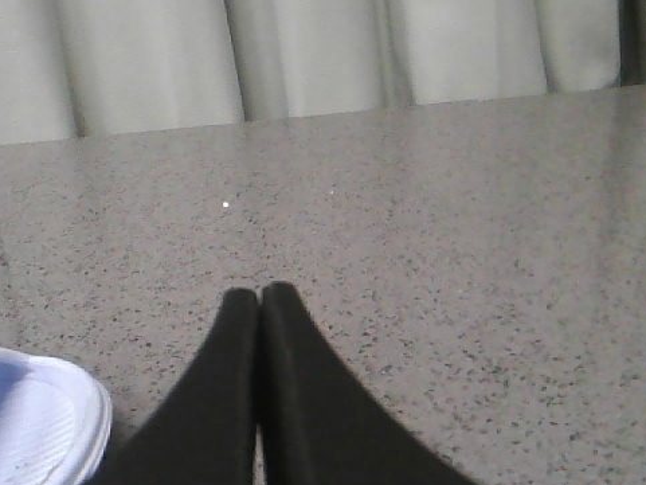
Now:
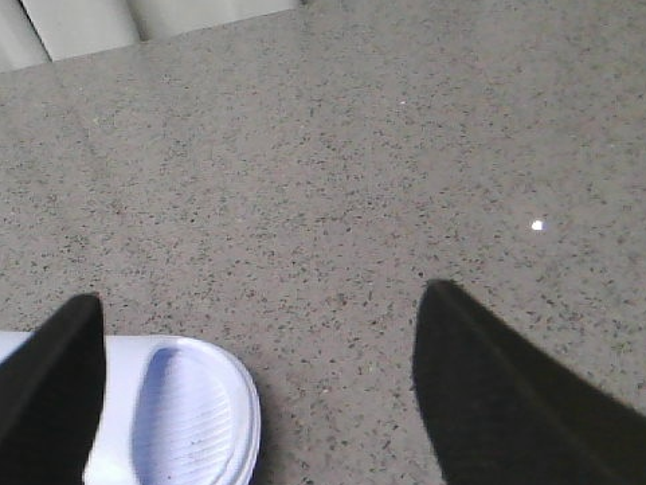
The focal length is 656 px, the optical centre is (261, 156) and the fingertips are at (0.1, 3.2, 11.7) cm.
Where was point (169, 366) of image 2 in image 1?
[14, 390]
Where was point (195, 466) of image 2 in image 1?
out of view
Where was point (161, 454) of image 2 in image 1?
out of view
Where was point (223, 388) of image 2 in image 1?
[71, 405]
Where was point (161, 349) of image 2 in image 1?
[2, 364]
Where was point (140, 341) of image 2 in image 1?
out of view
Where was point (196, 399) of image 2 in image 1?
[36, 423]
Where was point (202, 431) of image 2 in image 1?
[32, 455]
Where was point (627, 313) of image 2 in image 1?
[557, 369]
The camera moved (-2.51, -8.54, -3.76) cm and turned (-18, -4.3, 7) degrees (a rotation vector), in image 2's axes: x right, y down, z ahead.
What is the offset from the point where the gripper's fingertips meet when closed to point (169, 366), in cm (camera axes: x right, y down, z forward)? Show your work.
Match in image 1: (14, 390)
Lens distortion: small
Corrected for the turn = (14, 390) rotated by (18, 4.3, -7) degrees = (98, 195)
Shift in y = 195 - 366 = -171 px
Pixels from centre = 195 - 156 = 39 px
Depth = (focal length * move down - pixels from centre * move ahead) / shift = (656 * (-8.54) - 39 * (-3.76)) / (-171) = (-5602.24 - (-146.64)) / (-171) = -5455.6 / (-171) = 31.9 cm
Right of the camera = (x - centre x) * depth / focal length = (169 - 261) * 31.9 / 656 = -4.5 cm
Down from the camera = (y - centre y) * depth / focal length = (366 - 156) * 31.9 / 656 = 10.2 cm
From the fingertips = (right, down, depth) - fingertips = (-4.5, 10.2, 31.9) - (0.1, 3.2, 11.7) = (-4.6, 7.0, 20.2) cm
Between the fingers? no
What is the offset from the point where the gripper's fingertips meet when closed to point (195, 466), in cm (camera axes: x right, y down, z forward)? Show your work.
Match in image 1: out of view, so can't triangulate
Depth by eye: about 27.2 cm
Right of the camera: about -2.7 cm
Down from the camera: about 12.7 cm
From the fingertips = (right, down, depth) - fingertips = (-2.7, 12.7, 27.2) - (0.1, 3.2, 11.7) = (-2.8, 9.5, 15.5) cm
Between the fingers? no
